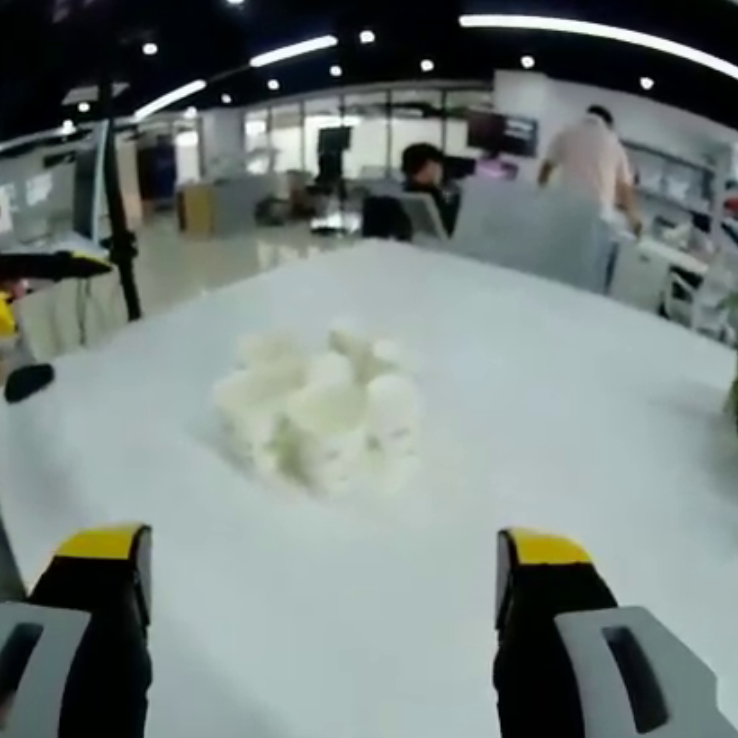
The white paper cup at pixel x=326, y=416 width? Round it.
~7 centimeters.
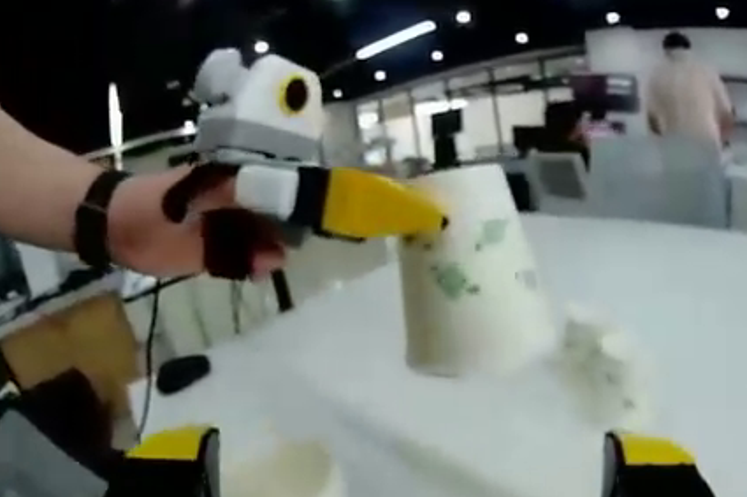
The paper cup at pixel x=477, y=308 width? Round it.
~6 centimeters.
